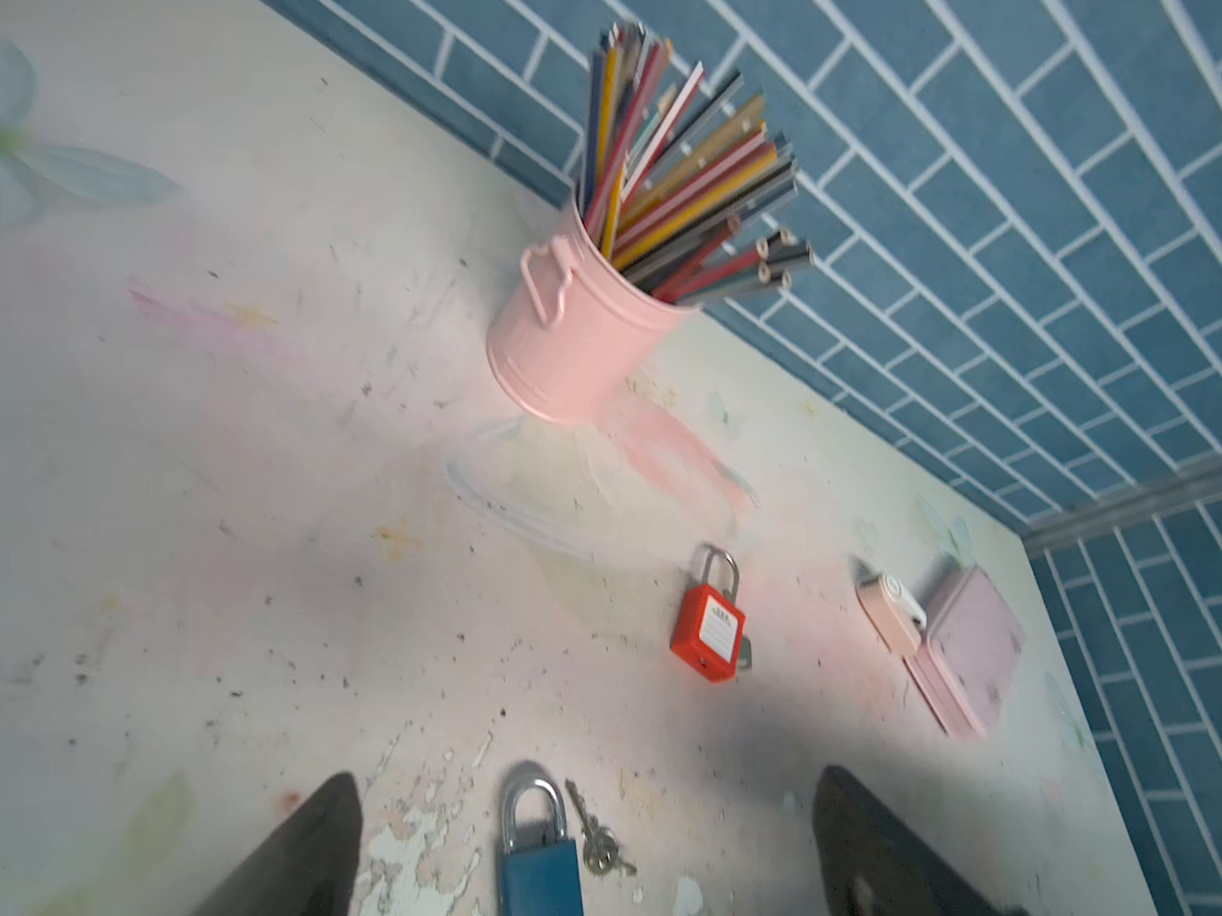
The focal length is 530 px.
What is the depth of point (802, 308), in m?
0.56
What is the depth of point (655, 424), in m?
0.42
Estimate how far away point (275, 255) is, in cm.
30.5
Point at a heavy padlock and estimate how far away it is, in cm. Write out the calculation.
Location: (537, 871)
Opposite edges: (502, 844), (575, 844)
Span in pixels = 575 - 502 = 73 px
True span ~ 3.4 cm
Depth = focal length * true span / span in pixels = 530 * 3.4 / 73 = 24.7 cm
